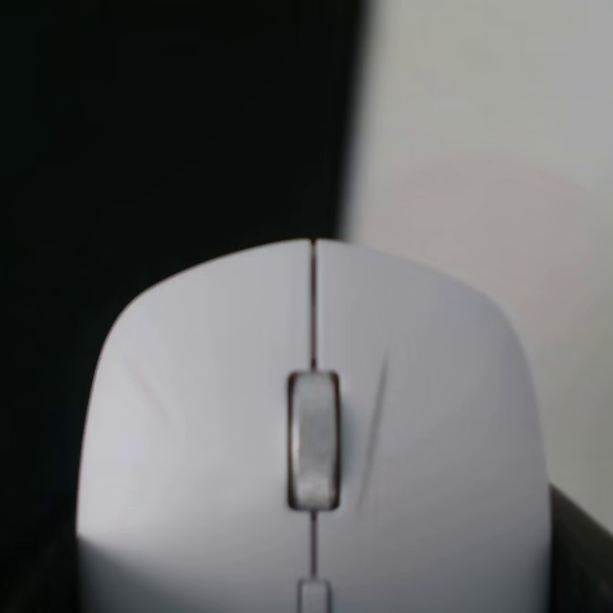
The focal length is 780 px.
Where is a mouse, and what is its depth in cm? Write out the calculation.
Pixel: (313, 437)
Opposite edges: (86, 425), (539, 425)
Apparent size = 539 − 86 = 453 px
Real size ≈ 5.6 cm
Distance from the camera = focal length × real size ÷ apparent size = 780 × 5.6 ÷ 453 = 9.6 cm
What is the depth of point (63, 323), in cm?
20.1
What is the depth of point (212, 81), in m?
0.188
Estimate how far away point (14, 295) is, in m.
0.199
